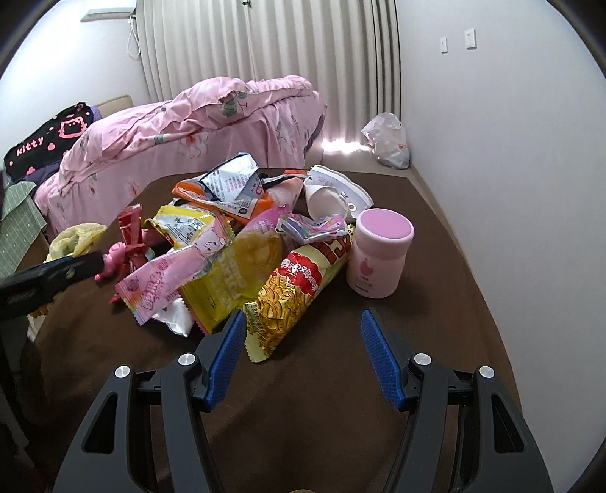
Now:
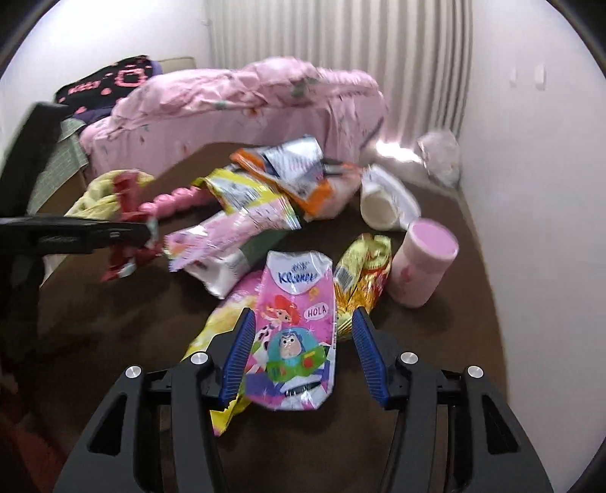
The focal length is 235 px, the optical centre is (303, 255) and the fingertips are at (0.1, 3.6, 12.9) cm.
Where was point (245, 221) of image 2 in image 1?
[191, 253]
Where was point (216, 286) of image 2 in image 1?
[179, 325]
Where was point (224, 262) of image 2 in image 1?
[181, 300]
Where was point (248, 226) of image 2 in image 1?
[195, 257]
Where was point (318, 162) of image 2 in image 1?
[255, 176]
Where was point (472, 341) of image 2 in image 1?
[453, 324]
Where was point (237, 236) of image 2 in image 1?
[186, 270]
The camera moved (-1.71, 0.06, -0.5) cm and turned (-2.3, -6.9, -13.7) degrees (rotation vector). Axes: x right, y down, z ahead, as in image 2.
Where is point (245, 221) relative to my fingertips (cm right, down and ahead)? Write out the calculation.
Match in image 1: (191, 253)
Lens distortion: too large to triangulate
Depth by eye: about 18.4 cm
Right of the camera: about -4.7 cm
Down from the camera: about -2.7 cm
Offset = (right, down, depth) - fingertips = (-4.7, -2.7, 18.4) - (0.1, 3.6, 12.9) = (-4.8, -6.3, 5.5) cm
Is that point where the fingertips would close? no
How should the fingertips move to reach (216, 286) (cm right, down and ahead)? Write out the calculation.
Match in image 1: (179, 325)
Lens distortion: too large to triangulate
Depth by eye: about 17.0 cm
Right of the camera: about -6.7 cm
Down from the camera: about 2.4 cm
Offset = (right, down, depth) - fingertips = (-6.7, 2.4, 17.0) - (0.1, 3.6, 12.9) = (-6.8, -1.2, 4.1) cm
Is that point where the fingertips would close? no
